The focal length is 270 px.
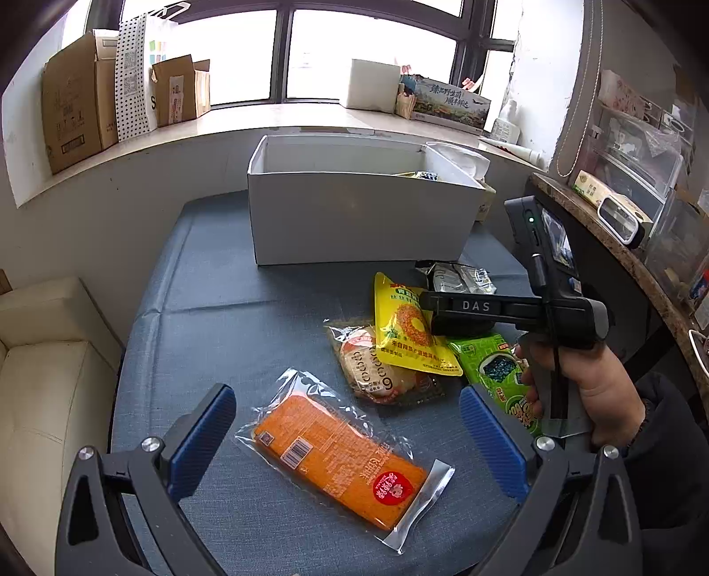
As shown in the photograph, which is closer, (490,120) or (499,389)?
(499,389)

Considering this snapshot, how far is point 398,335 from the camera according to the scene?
22.9 centimetres

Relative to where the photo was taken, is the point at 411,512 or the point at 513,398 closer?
the point at 411,512

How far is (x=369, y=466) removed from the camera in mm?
171

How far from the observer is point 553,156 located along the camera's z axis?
52.9 cm

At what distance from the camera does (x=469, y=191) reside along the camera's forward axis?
0.294 metres

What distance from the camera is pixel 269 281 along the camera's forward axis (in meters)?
0.308

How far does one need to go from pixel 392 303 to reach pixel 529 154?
0.729 metres

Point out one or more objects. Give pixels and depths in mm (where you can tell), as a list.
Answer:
- white box (355, 222): 305 mm
- orange packet (337, 457): 174 mm
- blue-clothed table (222, 310): 270 mm
- round bread packet (368, 368): 223 mm
- cream sofa (44, 355)
- cluttered shelf (621, 213)

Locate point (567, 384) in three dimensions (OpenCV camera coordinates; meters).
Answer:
(0.166, 0.059, 0.152)

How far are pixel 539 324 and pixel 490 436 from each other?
0.123 m

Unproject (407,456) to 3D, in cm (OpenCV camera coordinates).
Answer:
(4.6, 11.9, 19.1)

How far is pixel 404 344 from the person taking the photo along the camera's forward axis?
226 millimetres

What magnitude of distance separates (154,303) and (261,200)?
0.175m

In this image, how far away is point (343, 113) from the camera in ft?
1.967

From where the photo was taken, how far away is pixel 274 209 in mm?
274

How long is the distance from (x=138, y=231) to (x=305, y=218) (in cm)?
44.3
